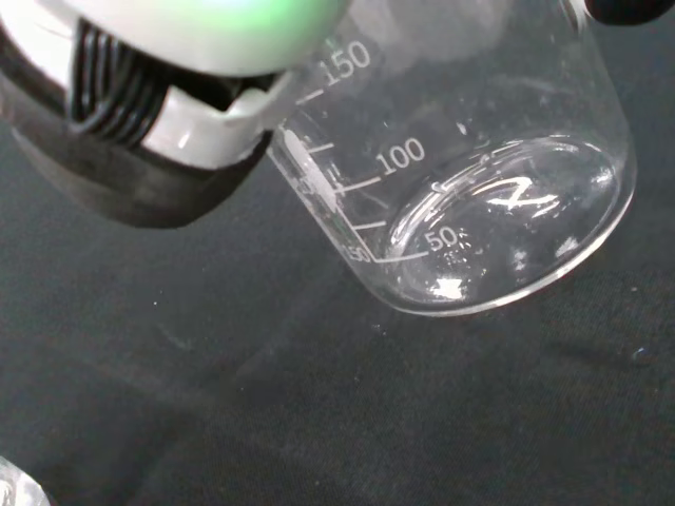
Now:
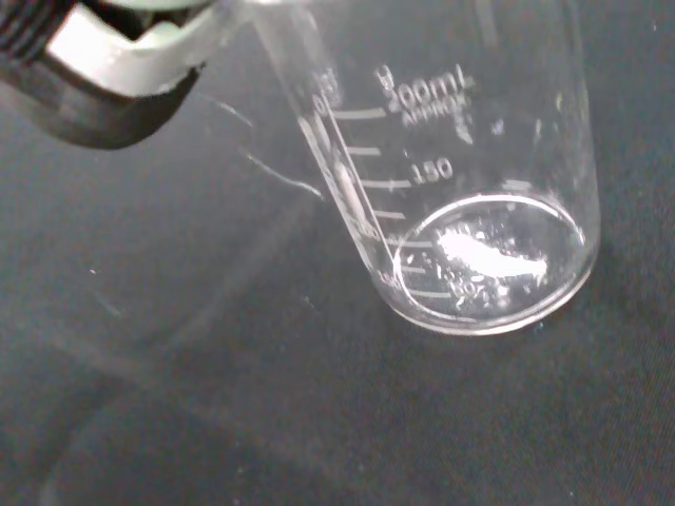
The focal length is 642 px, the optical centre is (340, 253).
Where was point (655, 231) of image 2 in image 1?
out of view
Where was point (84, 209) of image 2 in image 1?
[142, 241]
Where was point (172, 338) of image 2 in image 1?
[240, 370]
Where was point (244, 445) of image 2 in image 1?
[324, 483]
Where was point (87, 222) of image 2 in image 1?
[145, 254]
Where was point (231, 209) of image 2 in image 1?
[291, 235]
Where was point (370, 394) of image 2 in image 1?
[456, 427]
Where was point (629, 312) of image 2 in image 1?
out of view
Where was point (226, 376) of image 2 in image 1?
[299, 409]
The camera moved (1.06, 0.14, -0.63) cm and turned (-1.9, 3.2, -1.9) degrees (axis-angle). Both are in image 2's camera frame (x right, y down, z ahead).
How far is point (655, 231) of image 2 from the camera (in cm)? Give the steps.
Match in image 1: out of view, so can't triangulate
Depth by eye ≈ 17.5 cm
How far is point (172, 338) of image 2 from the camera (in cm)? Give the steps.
Match in image 1: (240, 370)
Lens distortion: small
Without the rotation = (240, 370) rotated by (1.9, -3.2, 1.9) degrees = (200, 345)
Shift in x = 200 − 172 = 28 px
Pixels from centre = 200 − 340 = -140 px
Depth = (focal length × move right − pixels from centre × move ahead) ÷ shift = (642 × 1.06 − (-140) × (-0.63)) ÷ 28 = (680.52 − 88.2) ÷ 28 = 592.32 ÷ 28 = 21.2 cm
